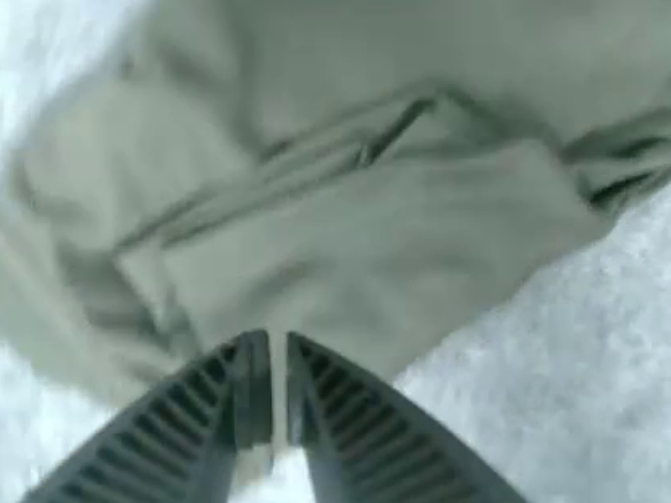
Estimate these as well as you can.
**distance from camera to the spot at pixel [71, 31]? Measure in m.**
0.211 metres

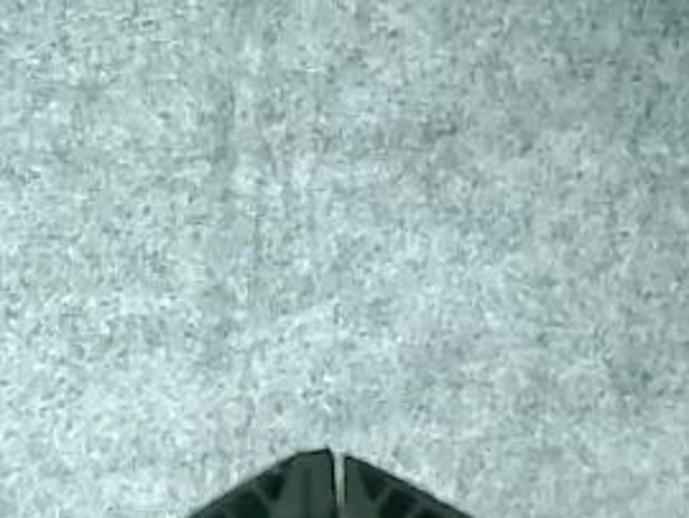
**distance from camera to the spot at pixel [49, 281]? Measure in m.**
0.218 metres

